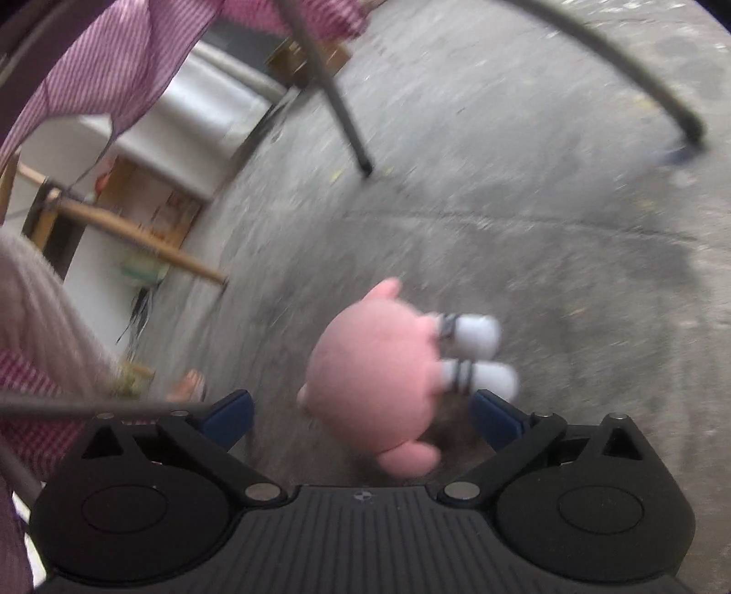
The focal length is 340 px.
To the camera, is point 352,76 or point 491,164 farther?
point 352,76

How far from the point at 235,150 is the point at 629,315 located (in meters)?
1.079

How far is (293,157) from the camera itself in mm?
620

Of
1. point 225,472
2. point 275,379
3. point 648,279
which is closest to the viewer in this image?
point 225,472

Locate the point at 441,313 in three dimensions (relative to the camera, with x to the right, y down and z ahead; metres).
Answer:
(0.056, 0.000, 0.242)

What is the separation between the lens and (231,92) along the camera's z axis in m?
0.848

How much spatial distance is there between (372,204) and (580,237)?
22.8 cm

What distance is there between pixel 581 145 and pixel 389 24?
2.811 feet

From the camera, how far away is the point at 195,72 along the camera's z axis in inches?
30.68

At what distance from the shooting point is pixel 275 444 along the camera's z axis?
1.018 feet

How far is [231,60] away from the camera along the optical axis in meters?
0.836

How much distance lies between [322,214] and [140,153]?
92.0 cm

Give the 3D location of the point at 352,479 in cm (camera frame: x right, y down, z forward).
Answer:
(-0.8, 12.4, 23.4)

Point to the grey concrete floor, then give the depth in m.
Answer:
(572,206), 0.195 m

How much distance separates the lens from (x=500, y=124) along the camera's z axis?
272 mm

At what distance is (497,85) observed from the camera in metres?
0.298

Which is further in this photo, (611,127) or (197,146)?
(197,146)

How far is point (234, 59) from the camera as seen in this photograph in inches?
32.97
